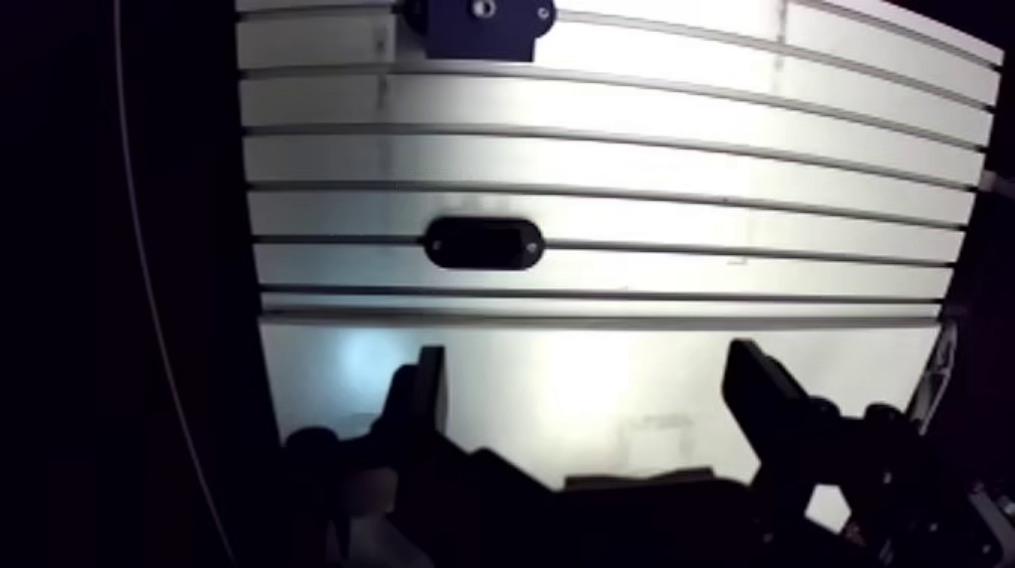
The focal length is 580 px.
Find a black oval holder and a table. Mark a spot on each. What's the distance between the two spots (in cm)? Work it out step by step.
Black oval holder: at (484, 242), depth ≈ 49.7 cm
Table: at (633, 150), depth ≈ 47.8 cm
Offset in the image plane ≈ 15.1 cm
Depth offset = 49.7 − 47.8 = 1.9 cm
Distance = √(offset in the image plane² + depth offset²) = √(15.1² + 1.9²) = 15.2 cm
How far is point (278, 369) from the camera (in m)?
0.546
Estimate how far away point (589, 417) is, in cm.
59.7
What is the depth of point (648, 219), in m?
0.507
